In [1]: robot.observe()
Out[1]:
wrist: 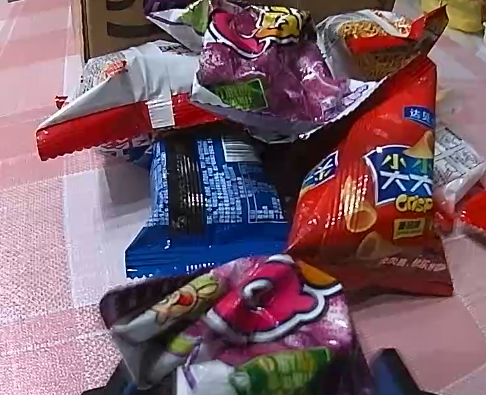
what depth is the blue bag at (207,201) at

15.4 cm

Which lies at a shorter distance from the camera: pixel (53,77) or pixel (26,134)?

pixel (26,134)

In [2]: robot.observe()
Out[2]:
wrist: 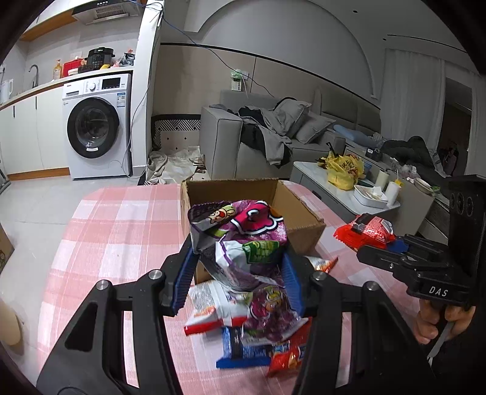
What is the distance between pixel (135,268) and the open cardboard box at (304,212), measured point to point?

35.4 cm

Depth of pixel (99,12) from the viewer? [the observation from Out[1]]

20.5 cm

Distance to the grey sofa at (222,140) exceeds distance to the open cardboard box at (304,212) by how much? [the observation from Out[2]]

115.2 cm

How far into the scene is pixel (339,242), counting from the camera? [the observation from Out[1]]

14.0 cm

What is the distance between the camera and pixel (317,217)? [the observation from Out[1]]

14.3 cm

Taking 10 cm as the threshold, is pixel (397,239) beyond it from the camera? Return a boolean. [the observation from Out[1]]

true

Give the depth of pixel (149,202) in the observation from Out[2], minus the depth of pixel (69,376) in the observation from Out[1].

36.8 cm

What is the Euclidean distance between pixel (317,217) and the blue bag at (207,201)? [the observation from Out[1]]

4.1 cm

